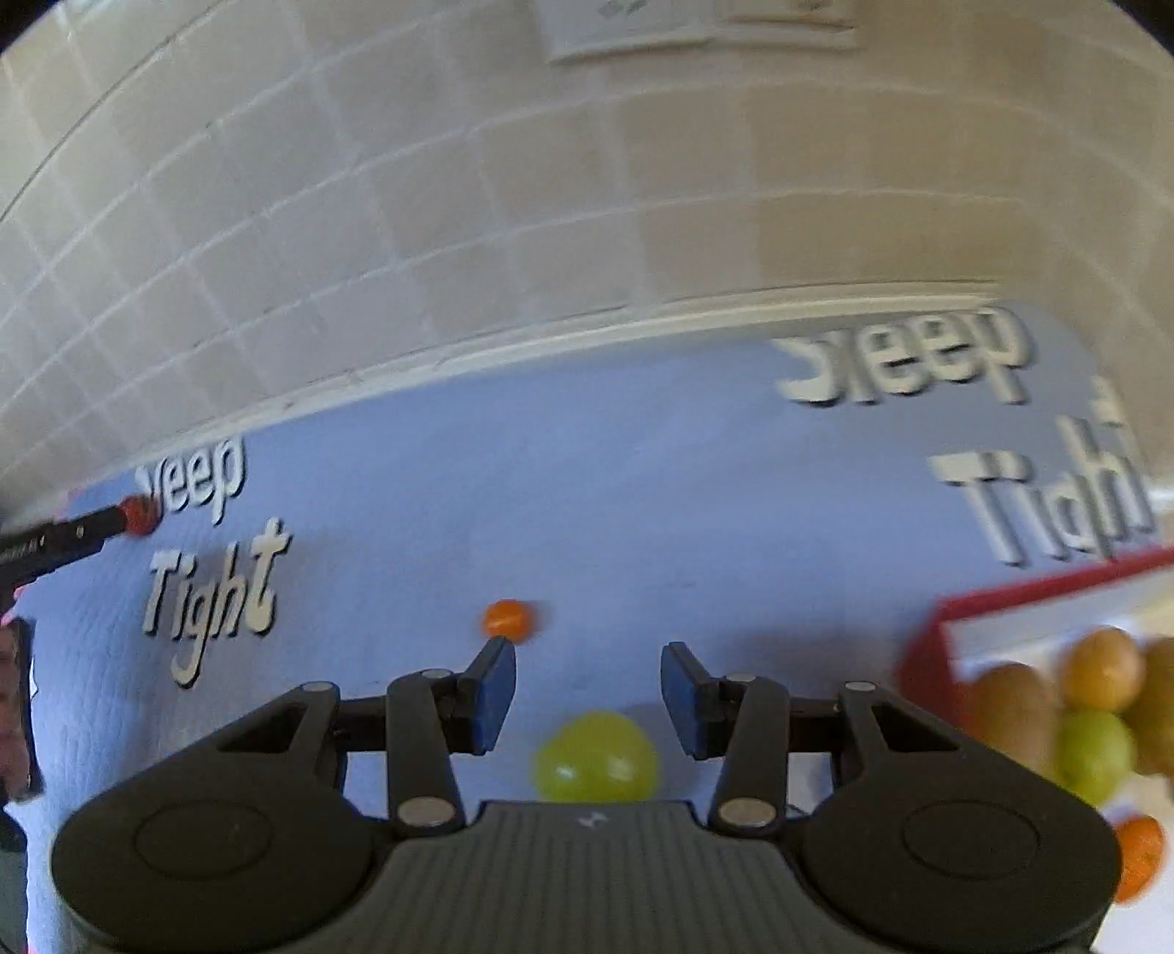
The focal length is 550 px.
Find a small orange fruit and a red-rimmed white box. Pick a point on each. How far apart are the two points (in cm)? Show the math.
Small orange fruit: at (507, 618), depth ~ 26.2 cm
Red-rimmed white box: at (954, 624), depth ~ 17.6 cm
Difference across the image ~ 18.1 cm
Depth difference = 26.2 - 17.6 = 8.6 cm
Straight-line distance = sqrt(difference across the image**2 + depth difference**2) = sqrt(18.1**2 + 8.6**2) = 20.0 cm
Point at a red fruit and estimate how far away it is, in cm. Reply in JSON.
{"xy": [139, 514], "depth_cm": 36.1}
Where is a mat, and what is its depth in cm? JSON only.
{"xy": [660, 529], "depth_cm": 28.4}
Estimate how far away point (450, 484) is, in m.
0.330
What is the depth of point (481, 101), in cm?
23.1
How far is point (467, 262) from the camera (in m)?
0.318
